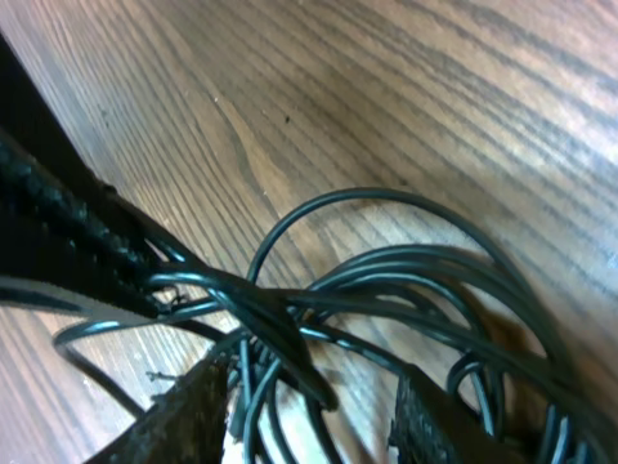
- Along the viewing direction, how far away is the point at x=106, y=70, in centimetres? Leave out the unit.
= 23.9
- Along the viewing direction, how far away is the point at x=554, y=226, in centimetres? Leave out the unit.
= 13.5
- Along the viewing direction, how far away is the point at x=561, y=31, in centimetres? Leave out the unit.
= 13.8
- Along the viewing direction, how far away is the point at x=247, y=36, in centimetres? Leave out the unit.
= 19.5
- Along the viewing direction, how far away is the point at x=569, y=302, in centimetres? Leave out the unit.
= 13.2
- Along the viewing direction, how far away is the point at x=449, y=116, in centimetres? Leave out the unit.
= 15.3
